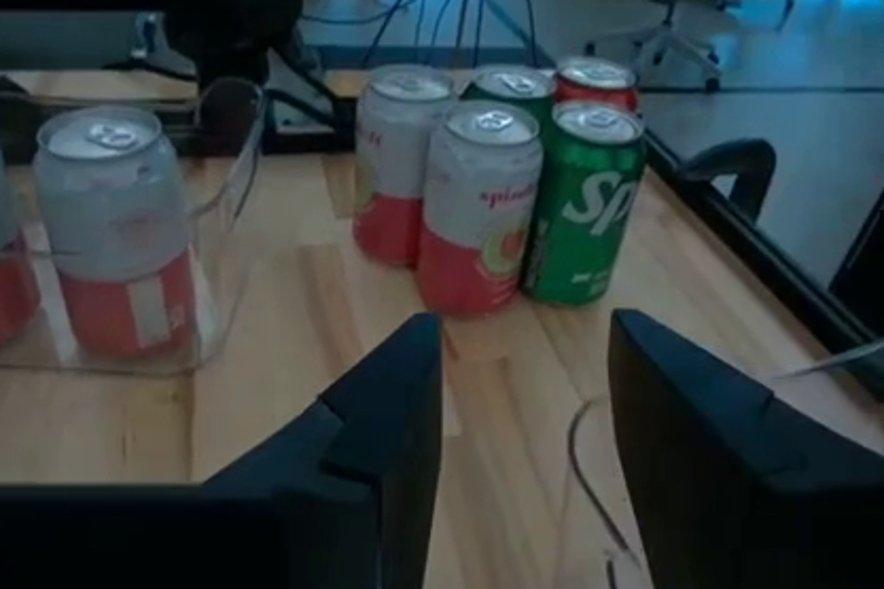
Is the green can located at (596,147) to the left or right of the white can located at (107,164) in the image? right
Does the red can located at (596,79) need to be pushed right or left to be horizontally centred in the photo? left
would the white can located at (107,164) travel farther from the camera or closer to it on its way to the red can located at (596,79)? farther
